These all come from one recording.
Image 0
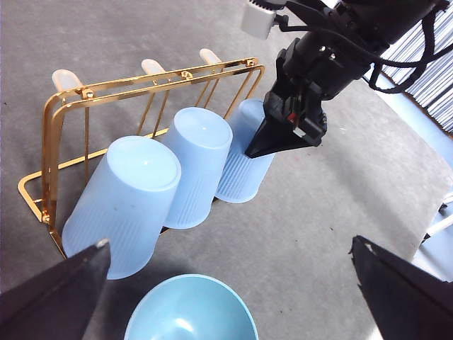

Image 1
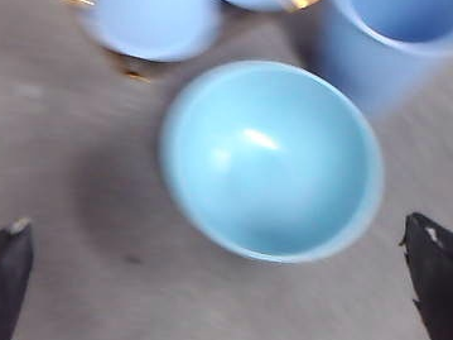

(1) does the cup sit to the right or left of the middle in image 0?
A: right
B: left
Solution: B
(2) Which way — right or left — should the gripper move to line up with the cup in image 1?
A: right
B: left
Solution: A
